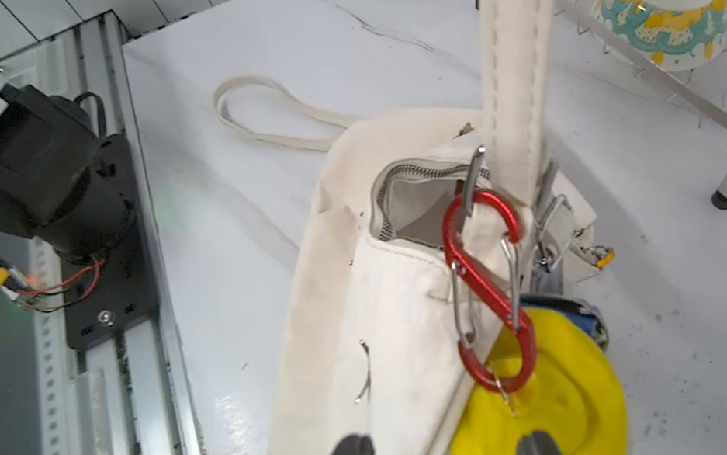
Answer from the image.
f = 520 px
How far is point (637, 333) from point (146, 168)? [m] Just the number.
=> 0.467
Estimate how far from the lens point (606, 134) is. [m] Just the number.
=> 0.442
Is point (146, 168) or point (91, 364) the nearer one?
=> point (91, 364)
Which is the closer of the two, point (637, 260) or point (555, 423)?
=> point (555, 423)
